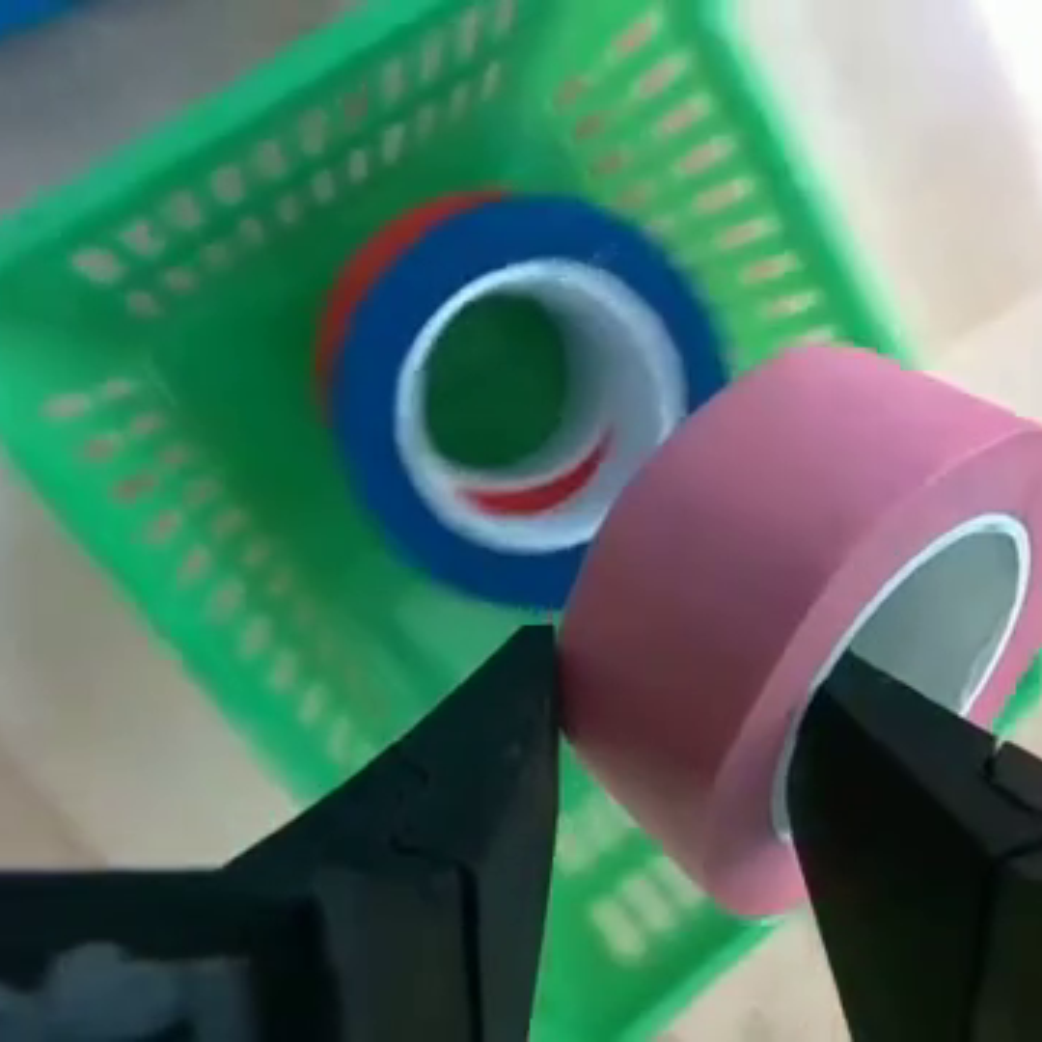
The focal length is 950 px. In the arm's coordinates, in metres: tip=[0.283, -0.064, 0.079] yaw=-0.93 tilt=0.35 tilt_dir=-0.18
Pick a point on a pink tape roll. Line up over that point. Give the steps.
Pink tape roll: at (826, 594)
Where the gripper would land: (687, 677)
Gap right in the image: about 0.001 m
Gap up in the image: about 0.017 m
Image right, in the arm's axes = (cos(yaw), sin(yaw)) = (cos(-0.93), sin(-0.93)) = (0.598, -0.802)
Image up, in the arm's axes = (-sin(yaw), cos(yaw)) = (0.802, 0.598)
Move = gap right * image right + gap up * image up = 0.001 * (0.598, -0.802) + 0.017 * (0.802, 0.598) = (0.014, 0.009) m
Target = tip + move = (0.283, -0.064) + (0.014, 0.009) = (0.297, -0.055) m
Distance to move = sqrt(0.014^2 + 0.009^2) = 0.017 m
Lined up already (within 0.02 m)? 0.017 < 0.02, so yes
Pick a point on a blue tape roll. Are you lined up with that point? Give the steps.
Blue tape roll: at (513, 392)
Where the gripper would land: (687, 677)
Gap right in the image: about -0.005 m
Gap up in the image: about 0.034 m
Image right, in the arm's axes = (cos(yaw), sin(yaw)) = (cos(-0.93), sin(-0.93)) = (0.598, -0.802)
Image up, in the arm's axes = (-sin(yaw), cos(yaw)) = (0.802, 0.598)
Move = gap right * image right + gap up * image up = -0.005 * (0.598, -0.802) + 0.034 * (0.802, 0.598) = (0.024, 0.024) m
Target = tip + move = (0.283, -0.064) + (0.024, 0.024) = (0.307, -0.040) m
Distance to move = sqrt(0.024^2 + 0.024^2) = 0.034 m
Lined up (within 0.02 m)? 0.034 >= 0.02, so no
